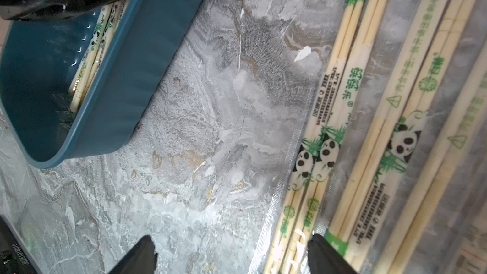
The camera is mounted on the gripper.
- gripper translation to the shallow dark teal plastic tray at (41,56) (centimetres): left by 22.3, up by 4.8, forward by 18.6
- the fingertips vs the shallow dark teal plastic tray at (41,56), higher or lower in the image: lower
